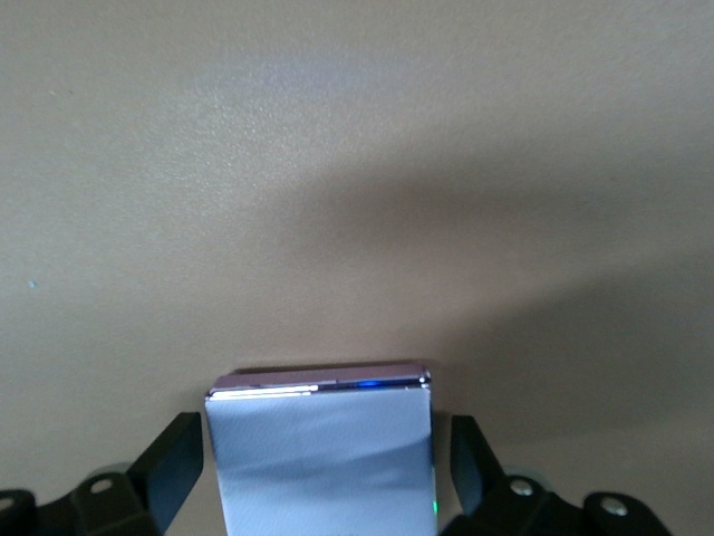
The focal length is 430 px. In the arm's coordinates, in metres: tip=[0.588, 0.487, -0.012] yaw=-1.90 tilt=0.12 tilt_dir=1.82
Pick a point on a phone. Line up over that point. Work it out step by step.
Phone: at (324, 451)
Going straight down, the gripper lands at: (331, 427)
Error right in the picture ≈ 0.001 m
Error up in the picture ≈ 0.003 m
Picture right, in the arm's axes = (cos(yaw), sin(yaw)) = (cos(-1.90), sin(-1.90)) = (-0.323, -0.946)
Picture up, in the arm's axes = (-sin(yaw), cos(yaw)) = (0.946, -0.323)
Move = error right × picture right + error up × picture up = 0.001 × (-0.323, -0.946) + 0.003 × (0.946, -0.323) = (0.003, -0.002) m
Target = tip + move = (0.588, 0.487) + (0.003, -0.002) = (0.591, 0.485) m
Length of the move = √(0.003² + (-0.002)²) = 0.004 m
Lined up before the move (within 0.02 m)? 0.004 < 0.02, so yes
